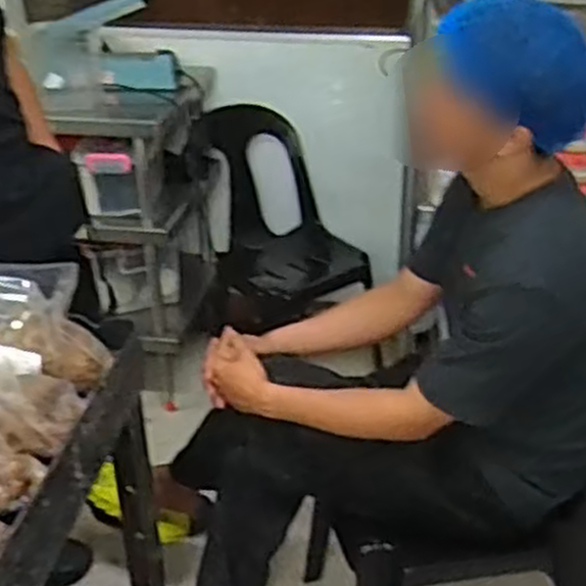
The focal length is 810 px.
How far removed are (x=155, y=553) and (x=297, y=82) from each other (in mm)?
1482

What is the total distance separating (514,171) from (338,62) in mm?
1316

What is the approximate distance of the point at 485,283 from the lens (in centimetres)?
118.4

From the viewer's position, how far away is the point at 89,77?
203.0cm

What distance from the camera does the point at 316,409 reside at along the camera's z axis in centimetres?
130.0

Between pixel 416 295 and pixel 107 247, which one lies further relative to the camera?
pixel 107 247

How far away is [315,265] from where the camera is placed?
256.6 cm

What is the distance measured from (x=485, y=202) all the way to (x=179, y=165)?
1262mm

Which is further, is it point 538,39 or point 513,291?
point 513,291

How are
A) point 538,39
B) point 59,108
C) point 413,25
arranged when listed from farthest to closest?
point 59,108
point 413,25
point 538,39

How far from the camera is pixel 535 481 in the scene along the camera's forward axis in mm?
1299

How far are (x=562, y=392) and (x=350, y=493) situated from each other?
0.390m

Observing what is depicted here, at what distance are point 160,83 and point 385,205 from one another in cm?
80.2

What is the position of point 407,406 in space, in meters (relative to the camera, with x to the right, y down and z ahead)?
(0.174, 0.171, 1.223)

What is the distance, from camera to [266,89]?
7.815 ft

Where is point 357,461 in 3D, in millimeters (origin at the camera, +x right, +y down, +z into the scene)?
(107, 275, 1333)

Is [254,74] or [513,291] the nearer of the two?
[513,291]

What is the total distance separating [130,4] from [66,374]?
1382 mm

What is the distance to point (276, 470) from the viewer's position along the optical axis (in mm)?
1440

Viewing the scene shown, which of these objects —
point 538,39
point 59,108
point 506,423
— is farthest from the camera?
point 59,108

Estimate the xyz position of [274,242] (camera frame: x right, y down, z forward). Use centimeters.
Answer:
(-6.1, -16.6, 263.9)

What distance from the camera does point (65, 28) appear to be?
7.641 feet

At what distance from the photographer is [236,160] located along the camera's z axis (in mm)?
2563
